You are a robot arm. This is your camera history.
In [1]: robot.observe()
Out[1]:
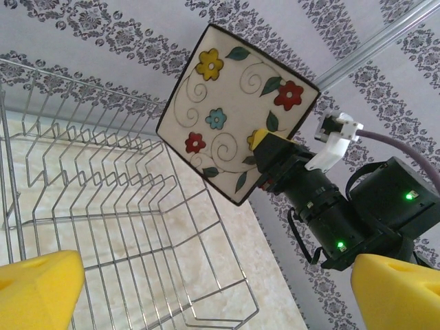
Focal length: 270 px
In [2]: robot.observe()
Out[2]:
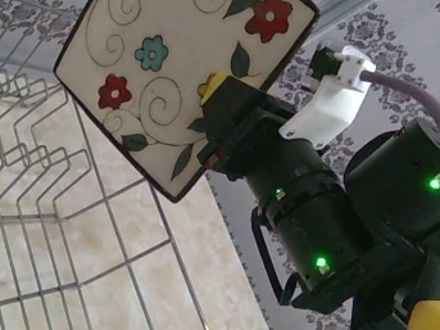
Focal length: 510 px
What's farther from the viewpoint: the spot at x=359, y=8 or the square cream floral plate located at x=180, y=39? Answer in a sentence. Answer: The spot at x=359, y=8 is the farther one.
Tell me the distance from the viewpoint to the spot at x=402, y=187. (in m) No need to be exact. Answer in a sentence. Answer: It's 0.31 meters away.
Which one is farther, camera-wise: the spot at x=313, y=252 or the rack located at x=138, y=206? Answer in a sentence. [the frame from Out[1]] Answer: The farther one is the spot at x=313, y=252.
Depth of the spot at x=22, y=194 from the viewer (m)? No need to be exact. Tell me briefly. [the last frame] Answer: Depth: 0.52 meters.
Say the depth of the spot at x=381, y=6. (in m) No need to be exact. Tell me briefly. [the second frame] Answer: Depth: 0.84 meters.
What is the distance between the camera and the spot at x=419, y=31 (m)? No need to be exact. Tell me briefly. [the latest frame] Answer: Looks like 0.81 meters.
